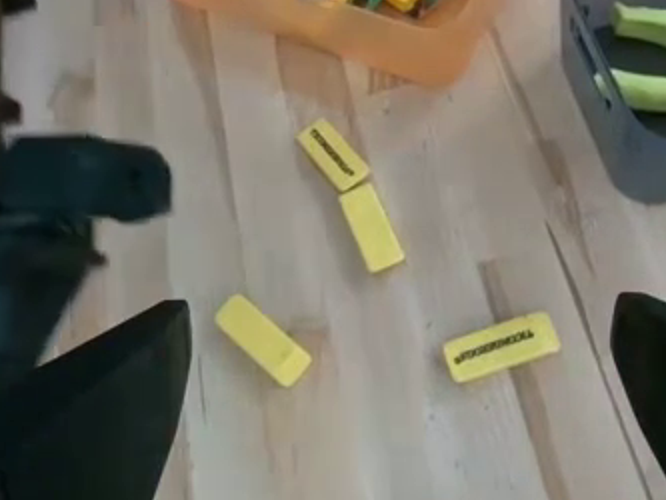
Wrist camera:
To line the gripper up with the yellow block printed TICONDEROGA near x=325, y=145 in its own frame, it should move 0.030 m left and 0.039 m down.
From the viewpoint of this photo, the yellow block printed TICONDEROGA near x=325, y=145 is 0.397 m away.
